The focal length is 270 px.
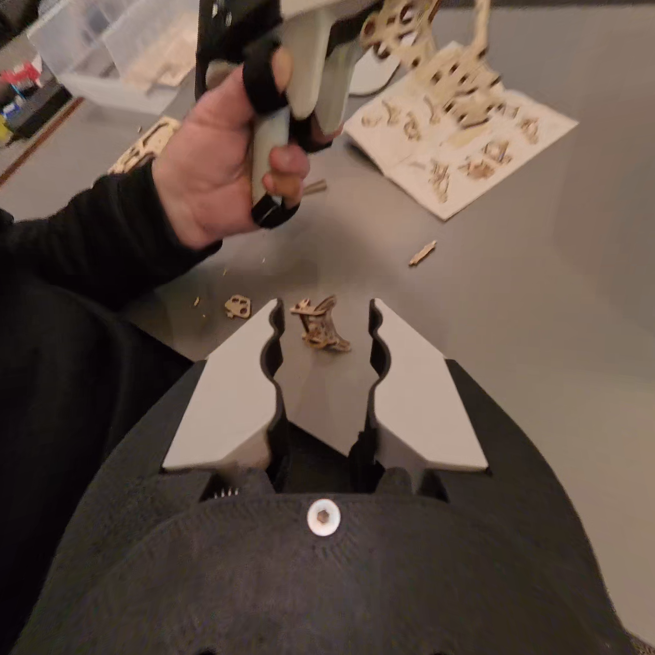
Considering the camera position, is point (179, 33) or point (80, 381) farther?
point (179, 33)

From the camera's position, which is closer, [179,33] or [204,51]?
[204,51]

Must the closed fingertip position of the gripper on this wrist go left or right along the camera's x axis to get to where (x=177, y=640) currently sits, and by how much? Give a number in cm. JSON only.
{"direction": "left", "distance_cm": 2.1}

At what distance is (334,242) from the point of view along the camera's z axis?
0.28 meters

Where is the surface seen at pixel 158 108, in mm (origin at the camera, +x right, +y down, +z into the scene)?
(-278, -358, 451)

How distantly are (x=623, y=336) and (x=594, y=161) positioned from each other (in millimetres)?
170

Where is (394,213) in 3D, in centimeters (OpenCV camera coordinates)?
(6.9, -11.7, 28.1)

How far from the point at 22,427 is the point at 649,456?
0.37 meters

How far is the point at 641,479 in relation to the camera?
6.68 inches

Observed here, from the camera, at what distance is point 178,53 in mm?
466

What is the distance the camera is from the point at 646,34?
0.949 ft

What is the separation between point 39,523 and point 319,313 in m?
0.20

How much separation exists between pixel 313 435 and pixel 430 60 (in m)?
0.24

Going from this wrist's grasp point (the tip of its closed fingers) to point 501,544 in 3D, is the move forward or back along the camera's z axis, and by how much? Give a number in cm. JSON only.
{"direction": "back", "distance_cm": 10.6}

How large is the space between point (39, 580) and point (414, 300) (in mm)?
295

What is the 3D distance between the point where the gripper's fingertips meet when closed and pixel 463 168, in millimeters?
238

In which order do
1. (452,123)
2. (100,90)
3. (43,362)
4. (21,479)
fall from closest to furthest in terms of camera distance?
(21,479) → (43,362) → (452,123) → (100,90)

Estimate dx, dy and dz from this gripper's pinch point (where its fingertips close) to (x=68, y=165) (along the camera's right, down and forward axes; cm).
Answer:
(-43.6, -25.6, 30.9)

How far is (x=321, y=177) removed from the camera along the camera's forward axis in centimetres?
32.3

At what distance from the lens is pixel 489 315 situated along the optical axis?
225 mm

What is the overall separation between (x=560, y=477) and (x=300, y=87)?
300mm

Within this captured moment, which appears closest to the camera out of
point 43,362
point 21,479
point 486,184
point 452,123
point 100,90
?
point 21,479

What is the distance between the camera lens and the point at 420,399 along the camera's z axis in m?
0.08

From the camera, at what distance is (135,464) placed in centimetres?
6.1

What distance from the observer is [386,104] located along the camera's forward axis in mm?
311

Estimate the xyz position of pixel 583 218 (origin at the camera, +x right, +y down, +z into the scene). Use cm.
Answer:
(22.0, -9.3, 23.6)

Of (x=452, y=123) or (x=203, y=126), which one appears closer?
(x=203, y=126)
